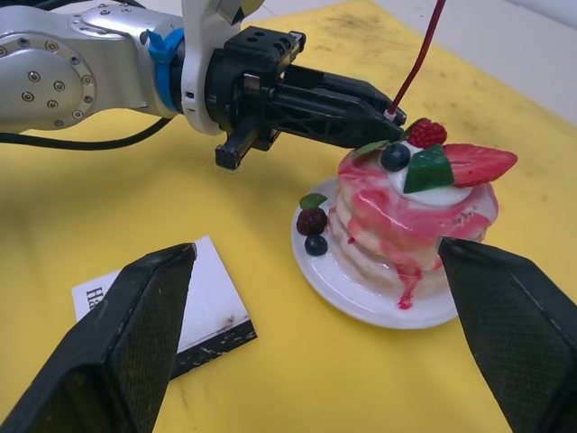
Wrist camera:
> Would you say pixel (x=145, y=414) lies more than 3 centimetres from where the camera is?
yes
> What's the distance between pixel (x=71, y=308) and pixel (x=535, y=369)? Tell me briefly.
~21.2 centimetres
> please estimate depth for pixel (x=139, y=75)
Tell me briefly.
20.4 centimetres or so.
> How much distance separates the camera from pixel (x=71, y=308)? Tell me briefly.
19.4 centimetres.
> the depth at pixel (x=518, y=267)? Tell me briefly.
7.3 centimetres, roughly.
> Depth to pixel (x=366, y=323), please. Tell me briefly.
Around 20.3 centimetres.
